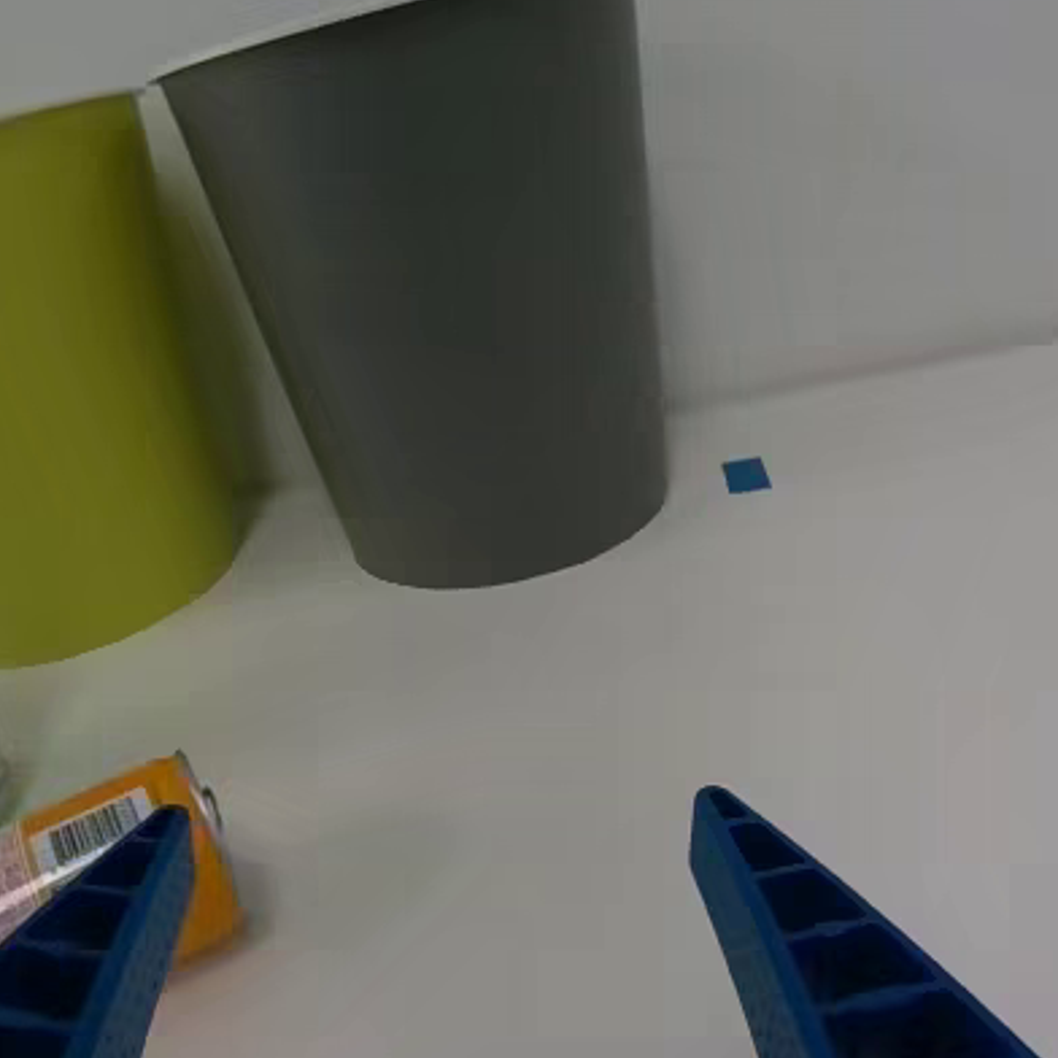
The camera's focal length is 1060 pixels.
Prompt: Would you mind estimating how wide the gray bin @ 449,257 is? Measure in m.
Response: 0.161 metres

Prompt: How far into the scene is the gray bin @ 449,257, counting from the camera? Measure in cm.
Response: 38.8 centimetres

